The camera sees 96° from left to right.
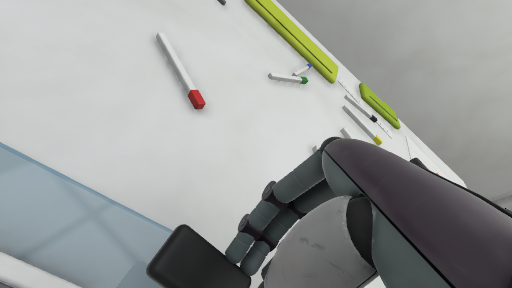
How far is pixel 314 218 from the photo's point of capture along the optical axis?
0.084m

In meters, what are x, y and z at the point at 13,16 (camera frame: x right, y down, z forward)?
(-0.254, -0.133, 0.244)

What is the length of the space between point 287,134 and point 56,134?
0.319 meters

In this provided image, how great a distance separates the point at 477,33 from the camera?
1.134m

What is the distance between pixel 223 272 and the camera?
15.7 centimetres

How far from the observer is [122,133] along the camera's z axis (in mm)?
244

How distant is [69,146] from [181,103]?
0.451 ft

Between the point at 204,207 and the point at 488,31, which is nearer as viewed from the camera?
the point at 204,207

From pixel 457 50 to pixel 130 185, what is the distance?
5.238ft

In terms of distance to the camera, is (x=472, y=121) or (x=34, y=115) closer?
(x=34, y=115)

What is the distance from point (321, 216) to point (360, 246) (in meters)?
0.015

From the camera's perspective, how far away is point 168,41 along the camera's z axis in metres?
0.351

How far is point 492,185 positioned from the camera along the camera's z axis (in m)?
1.547

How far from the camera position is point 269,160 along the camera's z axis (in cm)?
35.6

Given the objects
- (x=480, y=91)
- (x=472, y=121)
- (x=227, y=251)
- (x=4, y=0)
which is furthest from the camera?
(x=472, y=121)

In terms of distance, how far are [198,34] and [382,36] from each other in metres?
1.208

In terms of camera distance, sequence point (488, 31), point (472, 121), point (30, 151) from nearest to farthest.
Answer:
point (30, 151)
point (488, 31)
point (472, 121)

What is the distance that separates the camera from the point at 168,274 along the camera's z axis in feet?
0.453

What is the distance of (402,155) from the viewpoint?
74.4cm

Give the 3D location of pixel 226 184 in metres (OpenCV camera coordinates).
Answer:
(-0.036, 0.050, 0.285)

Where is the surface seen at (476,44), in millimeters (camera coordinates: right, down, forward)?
(1096, -495, 1159)

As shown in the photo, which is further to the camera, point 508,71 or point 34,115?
point 508,71

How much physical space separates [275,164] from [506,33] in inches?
58.24
